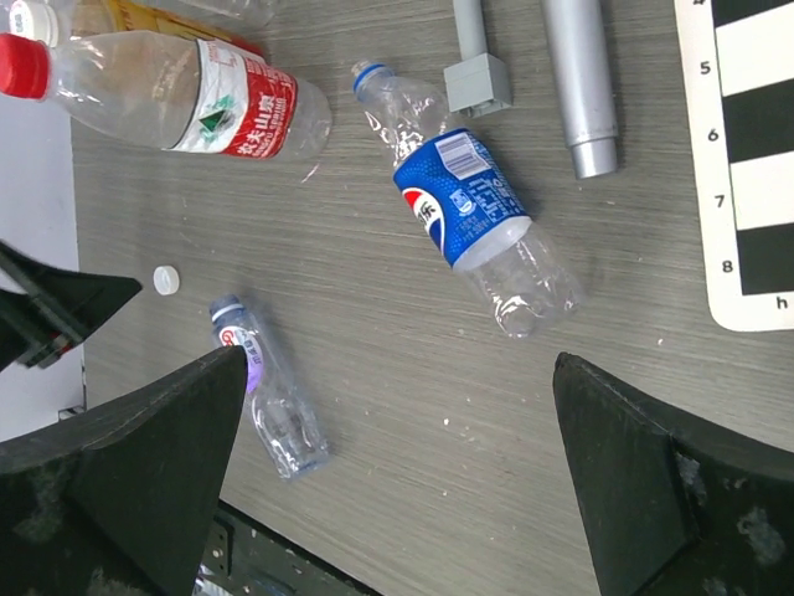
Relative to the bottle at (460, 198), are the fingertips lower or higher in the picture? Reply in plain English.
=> The fingertips are lower in the picture.
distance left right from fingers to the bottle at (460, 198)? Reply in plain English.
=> To be in line with the bottle at (460, 198), the fingertips should slide 3.6 cm to the right.
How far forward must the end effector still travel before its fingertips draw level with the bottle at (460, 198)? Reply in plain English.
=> In the gripper's forward direction, the gap from the tips to the bottle at (460, 198) measures 17.9 cm.
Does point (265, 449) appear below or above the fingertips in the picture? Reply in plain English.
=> Point (265, 449) appears below the fingertips in the picture.
